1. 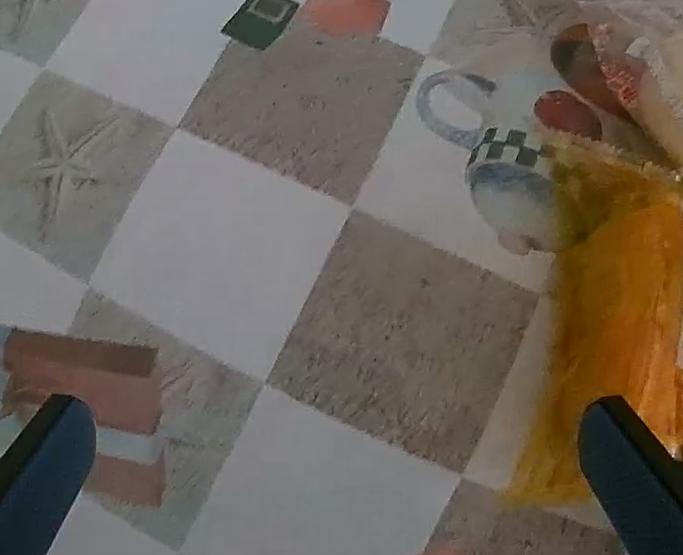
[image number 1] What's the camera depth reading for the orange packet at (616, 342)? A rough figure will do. 5 inches
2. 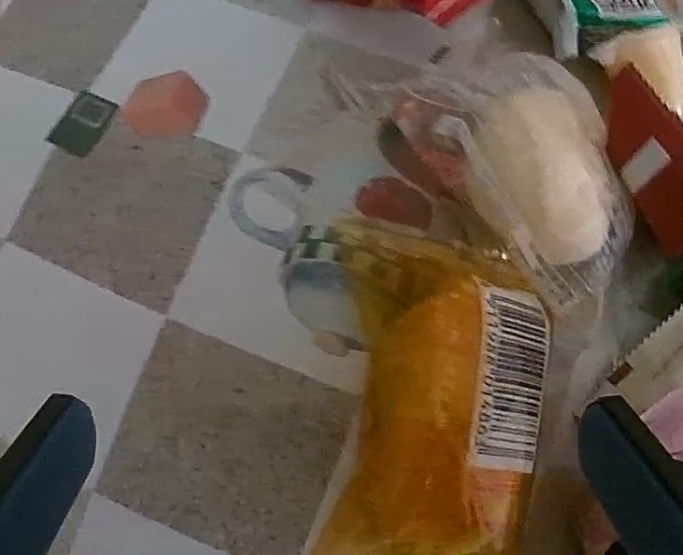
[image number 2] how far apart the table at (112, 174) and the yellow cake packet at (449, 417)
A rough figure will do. 5 inches
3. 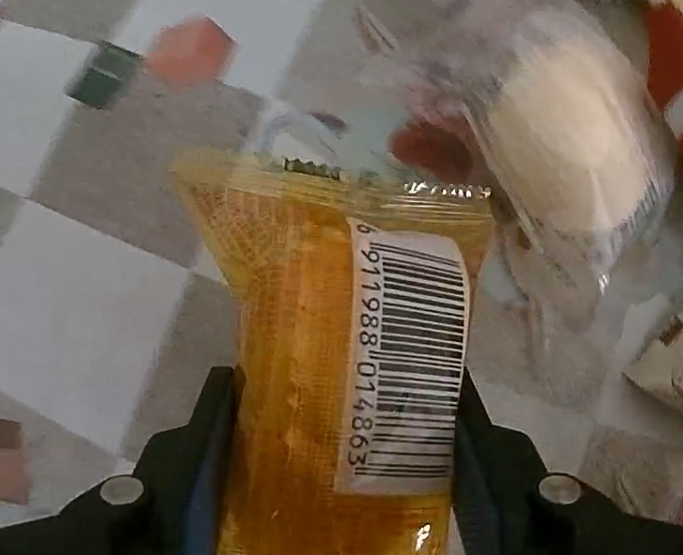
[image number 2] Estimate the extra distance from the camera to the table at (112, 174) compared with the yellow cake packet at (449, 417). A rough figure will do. 2 inches
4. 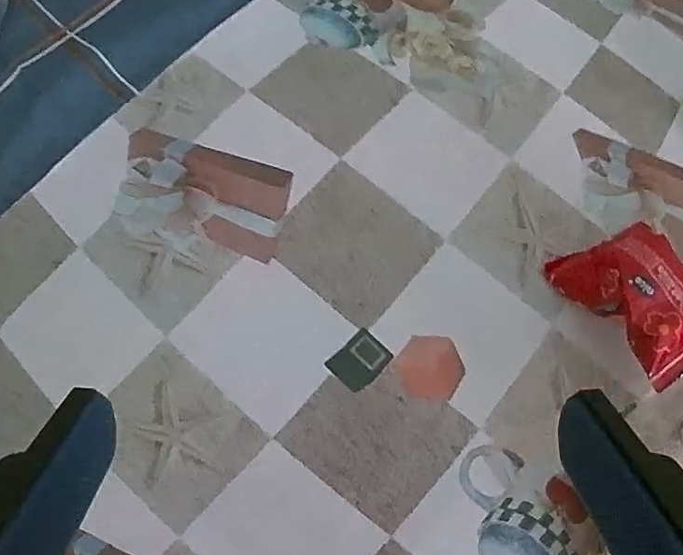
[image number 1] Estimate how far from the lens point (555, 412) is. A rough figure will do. 6 inches
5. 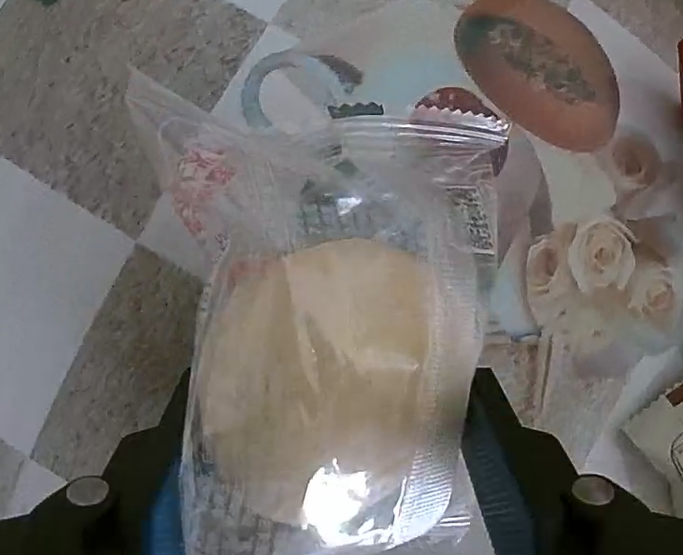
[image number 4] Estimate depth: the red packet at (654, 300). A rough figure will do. 9 inches
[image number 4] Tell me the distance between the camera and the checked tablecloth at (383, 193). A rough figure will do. 11 inches
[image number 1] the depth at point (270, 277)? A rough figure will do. 7 inches
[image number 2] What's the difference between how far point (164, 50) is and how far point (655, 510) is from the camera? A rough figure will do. 5 inches
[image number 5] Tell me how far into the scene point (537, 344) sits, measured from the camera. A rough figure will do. 6 inches
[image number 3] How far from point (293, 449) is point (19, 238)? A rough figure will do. 5 inches
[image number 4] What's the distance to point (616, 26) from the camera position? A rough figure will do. 13 inches
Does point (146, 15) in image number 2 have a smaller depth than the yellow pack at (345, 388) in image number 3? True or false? False
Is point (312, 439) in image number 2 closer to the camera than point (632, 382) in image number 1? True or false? False
